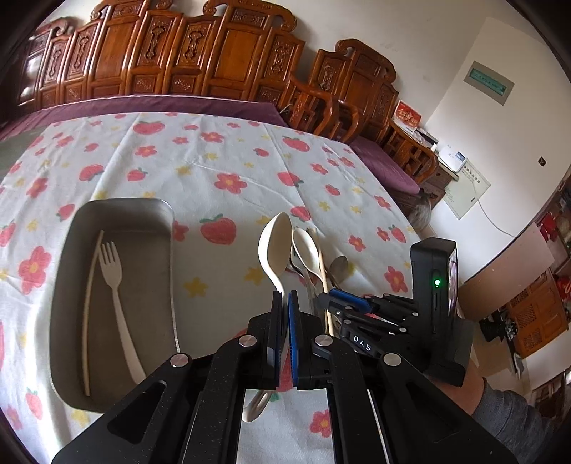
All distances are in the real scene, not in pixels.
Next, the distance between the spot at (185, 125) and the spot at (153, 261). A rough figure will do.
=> About 38cm
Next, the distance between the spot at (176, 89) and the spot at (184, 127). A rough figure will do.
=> About 75cm
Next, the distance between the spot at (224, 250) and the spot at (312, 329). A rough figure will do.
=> About 20cm
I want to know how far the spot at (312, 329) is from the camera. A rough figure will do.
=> About 9cm
